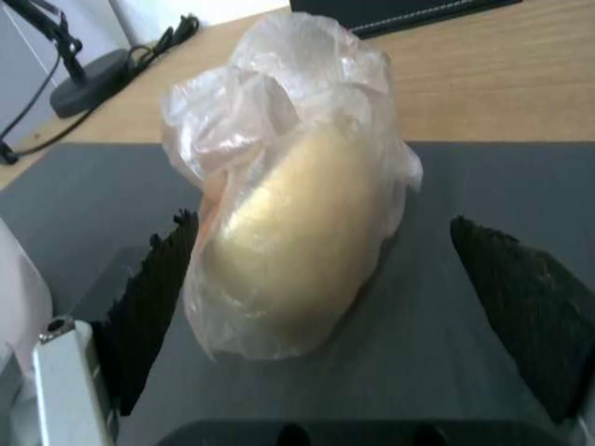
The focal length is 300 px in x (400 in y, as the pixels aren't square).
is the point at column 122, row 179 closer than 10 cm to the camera no
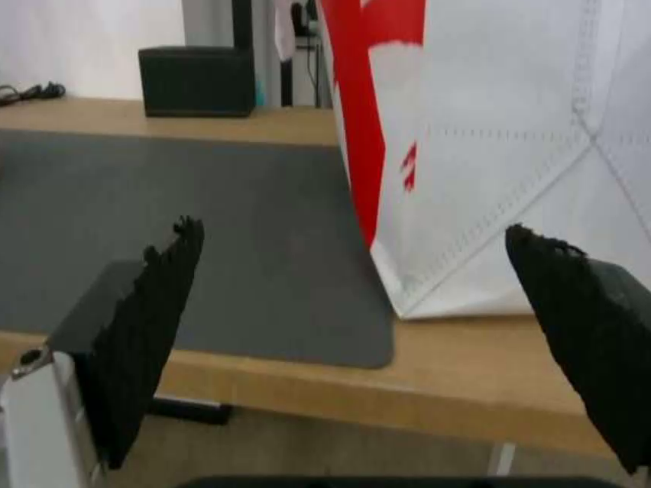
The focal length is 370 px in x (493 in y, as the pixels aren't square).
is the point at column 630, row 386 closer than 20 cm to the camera yes
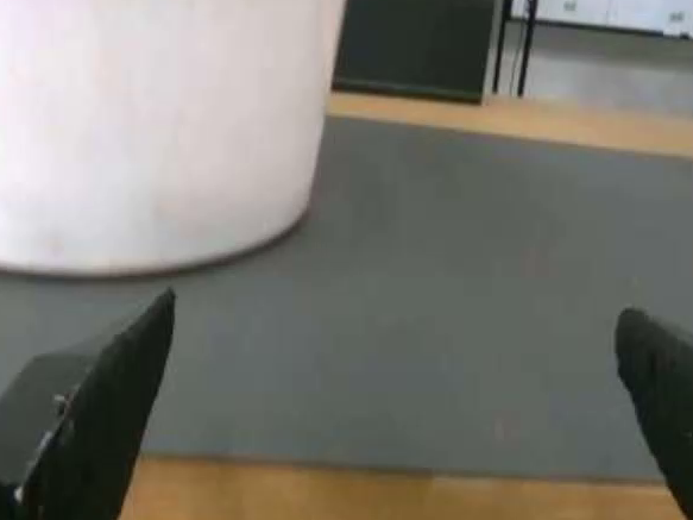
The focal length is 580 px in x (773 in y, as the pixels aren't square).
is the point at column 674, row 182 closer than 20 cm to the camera no
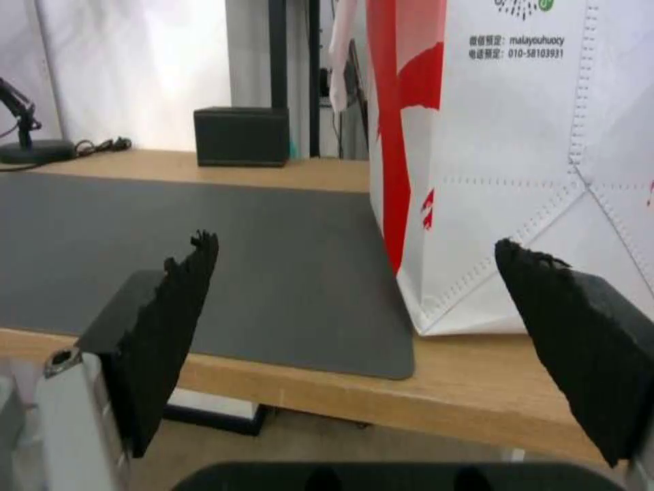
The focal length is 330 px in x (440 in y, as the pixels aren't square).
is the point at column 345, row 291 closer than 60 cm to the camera yes
